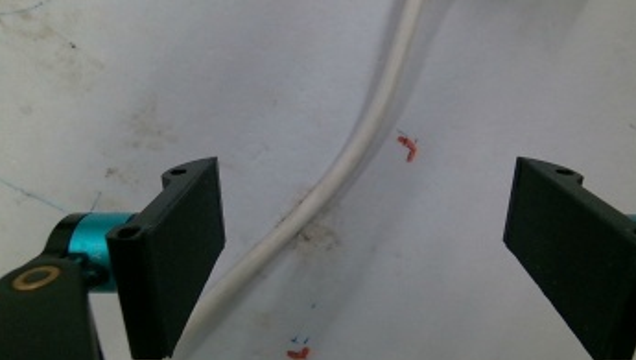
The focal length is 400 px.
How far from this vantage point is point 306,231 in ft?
0.547

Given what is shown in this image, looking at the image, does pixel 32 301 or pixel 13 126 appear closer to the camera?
pixel 32 301

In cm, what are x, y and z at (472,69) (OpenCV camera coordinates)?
(6.6, -4.7, 16.7)

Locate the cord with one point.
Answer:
(345, 165)

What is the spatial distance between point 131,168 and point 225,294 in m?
0.063

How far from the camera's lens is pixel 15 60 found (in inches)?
6.32

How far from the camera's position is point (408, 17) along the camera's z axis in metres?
0.158

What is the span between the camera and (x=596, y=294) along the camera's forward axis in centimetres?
7.5

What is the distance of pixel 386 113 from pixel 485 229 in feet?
0.216

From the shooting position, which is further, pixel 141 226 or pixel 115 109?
pixel 115 109

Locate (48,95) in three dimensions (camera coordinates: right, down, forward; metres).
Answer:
(-0.107, -0.034, 0.161)

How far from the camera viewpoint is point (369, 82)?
165 millimetres

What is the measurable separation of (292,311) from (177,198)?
0.324ft

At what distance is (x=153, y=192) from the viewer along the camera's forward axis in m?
0.164

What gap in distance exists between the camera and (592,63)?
168 millimetres

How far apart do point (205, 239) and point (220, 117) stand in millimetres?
79

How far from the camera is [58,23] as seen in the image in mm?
161
